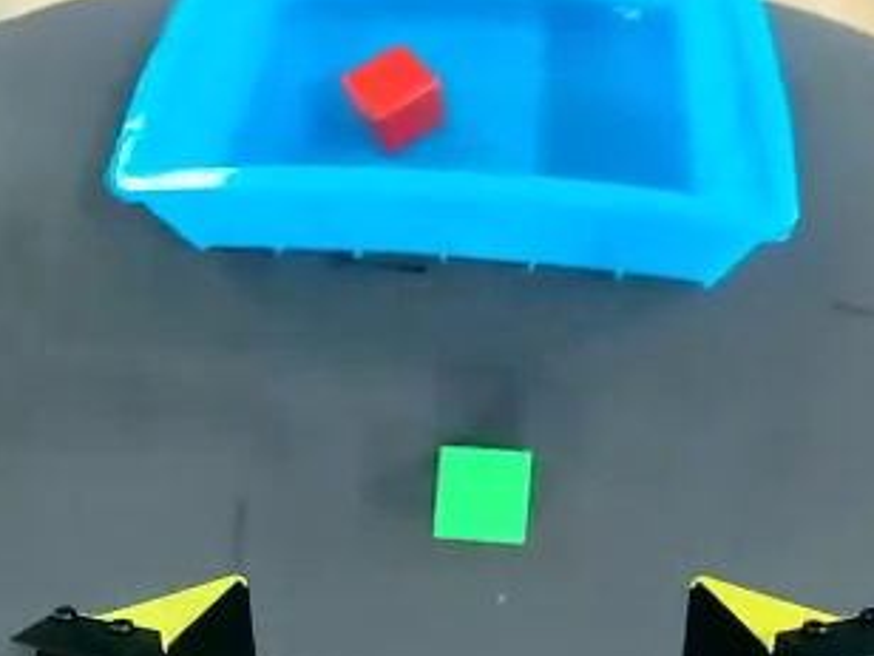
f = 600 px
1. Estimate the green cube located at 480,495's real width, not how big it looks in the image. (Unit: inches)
1.2 in.
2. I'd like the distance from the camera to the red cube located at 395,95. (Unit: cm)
21.1 cm.
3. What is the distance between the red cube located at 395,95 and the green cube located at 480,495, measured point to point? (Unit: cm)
15.2 cm.
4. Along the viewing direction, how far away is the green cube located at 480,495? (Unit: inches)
7.5 in.
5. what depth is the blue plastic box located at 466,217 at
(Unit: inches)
7.3 in.
